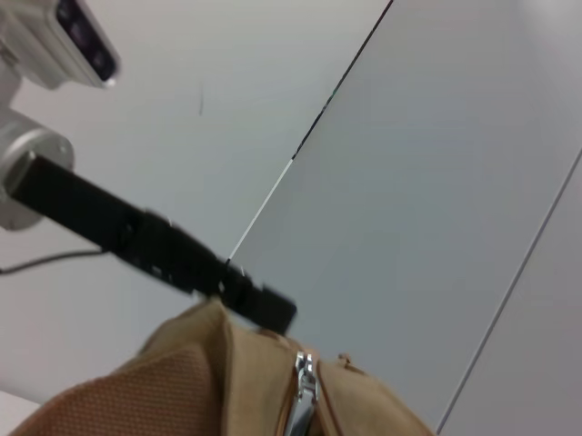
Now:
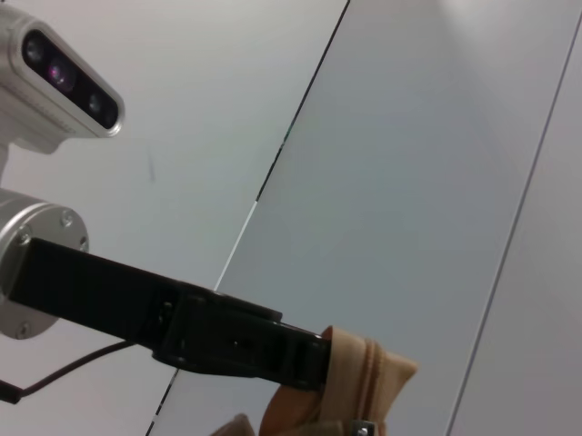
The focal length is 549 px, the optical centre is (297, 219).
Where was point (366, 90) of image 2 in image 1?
[424, 47]
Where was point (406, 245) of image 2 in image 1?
[444, 205]
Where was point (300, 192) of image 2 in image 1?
[344, 143]
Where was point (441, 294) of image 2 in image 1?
[473, 256]
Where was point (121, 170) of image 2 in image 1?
[172, 99]
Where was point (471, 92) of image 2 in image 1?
[533, 58]
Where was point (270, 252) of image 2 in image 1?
[307, 200]
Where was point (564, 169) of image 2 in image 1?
out of view
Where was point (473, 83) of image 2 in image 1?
[537, 49]
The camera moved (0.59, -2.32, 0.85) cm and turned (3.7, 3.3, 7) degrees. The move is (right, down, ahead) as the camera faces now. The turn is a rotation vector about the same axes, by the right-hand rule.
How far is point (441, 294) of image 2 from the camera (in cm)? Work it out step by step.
In image 1: (473, 256)
Lens distortion: small
With the camera's turn undone = (473, 256) rotated by (-3.7, -3.3, -7) degrees = (445, 271)
Disparity in y = 271 - 294 = -23 px
Pixels from centre = 271 - 219 = 52 px
Depth = (focal length * move down - pixels from centre * move ahead) / disparity = (549 * (-2.32) - 52 * 0.85) / (-23) = (-1273.68 - 44.2) / (-23) = -1317.88 / (-23) = 57.3 cm
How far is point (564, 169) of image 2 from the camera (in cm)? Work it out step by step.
In image 1: out of view, so can't triangulate
Estimated depth: about 54.9 cm
